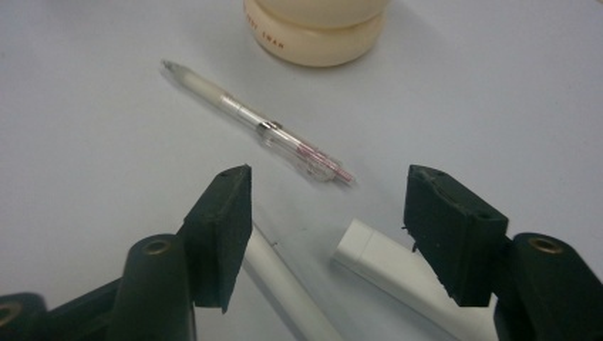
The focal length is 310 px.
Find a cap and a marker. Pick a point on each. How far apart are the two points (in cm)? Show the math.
Cap: pixel (387, 264), depth ≈ 14.1 cm
Marker: pixel (285, 284), depth ≈ 14.8 cm
Offset in the image plane ≈ 4.9 cm
Depth offset = 14.8 − 14.1 = 0.7 cm
Total distance = √(offset in the image plane² + depth offset²) = √(4.9² + 0.7²) = 4.9 cm
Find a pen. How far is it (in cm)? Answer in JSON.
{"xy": [259, 124], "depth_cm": 18.7}
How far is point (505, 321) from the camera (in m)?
0.065
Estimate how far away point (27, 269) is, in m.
0.149
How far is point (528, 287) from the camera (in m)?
0.056
